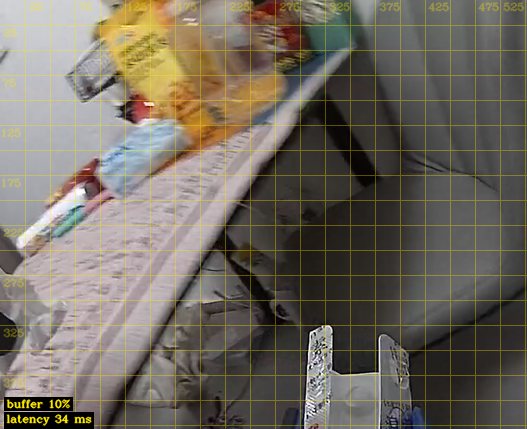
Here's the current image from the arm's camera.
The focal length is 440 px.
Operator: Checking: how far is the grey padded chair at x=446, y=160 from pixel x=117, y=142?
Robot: 59.9 cm
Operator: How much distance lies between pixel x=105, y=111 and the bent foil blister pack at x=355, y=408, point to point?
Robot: 132.0 cm
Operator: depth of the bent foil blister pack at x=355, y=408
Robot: 10.5 cm
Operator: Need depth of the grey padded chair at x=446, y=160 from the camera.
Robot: 80.0 cm
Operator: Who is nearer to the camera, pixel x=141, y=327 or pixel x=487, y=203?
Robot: pixel x=141, y=327
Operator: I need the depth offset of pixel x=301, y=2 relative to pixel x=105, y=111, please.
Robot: -46.5 cm
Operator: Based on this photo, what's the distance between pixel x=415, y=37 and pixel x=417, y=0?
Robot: 7.6 cm
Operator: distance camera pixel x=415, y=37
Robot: 73.6 cm
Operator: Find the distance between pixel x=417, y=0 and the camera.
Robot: 69.4 cm
